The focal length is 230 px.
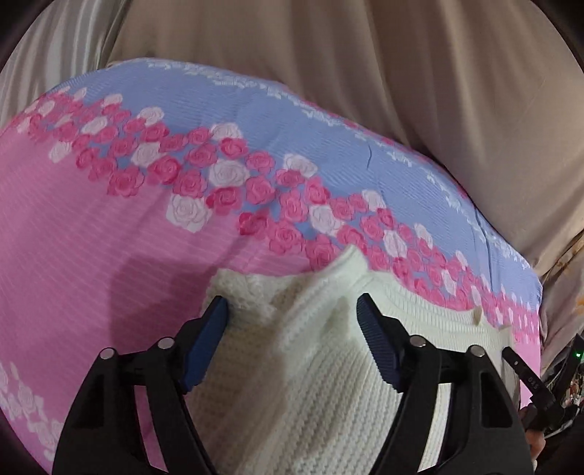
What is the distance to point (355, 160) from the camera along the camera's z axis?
0.279m

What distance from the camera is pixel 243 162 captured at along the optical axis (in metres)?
0.207

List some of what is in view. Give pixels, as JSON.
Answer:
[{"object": "white knit sweater", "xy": [328, 383]}, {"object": "rose-print bedspread", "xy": [91, 237]}]

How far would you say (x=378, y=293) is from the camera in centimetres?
17.1

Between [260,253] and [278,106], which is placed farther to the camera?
[278,106]

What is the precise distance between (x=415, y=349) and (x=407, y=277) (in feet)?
0.542

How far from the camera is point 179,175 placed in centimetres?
17.4

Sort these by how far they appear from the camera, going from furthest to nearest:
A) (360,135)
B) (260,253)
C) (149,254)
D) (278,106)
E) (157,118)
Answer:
(360,135), (278,106), (157,118), (260,253), (149,254)

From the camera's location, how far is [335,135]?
29.0 cm

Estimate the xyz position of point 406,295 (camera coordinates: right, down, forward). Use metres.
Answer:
(0.114, 0.055, 0.195)

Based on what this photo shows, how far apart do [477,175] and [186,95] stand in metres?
0.584

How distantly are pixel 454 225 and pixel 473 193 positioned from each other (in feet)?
0.699

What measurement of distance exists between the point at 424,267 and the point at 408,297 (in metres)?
0.068

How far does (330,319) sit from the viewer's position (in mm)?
135

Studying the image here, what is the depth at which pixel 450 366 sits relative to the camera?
2.37 inches

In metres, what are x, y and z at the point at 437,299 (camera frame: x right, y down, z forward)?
(0.174, 0.071, 0.218)

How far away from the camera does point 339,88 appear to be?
37.5cm

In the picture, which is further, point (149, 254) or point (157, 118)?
point (157, 118)
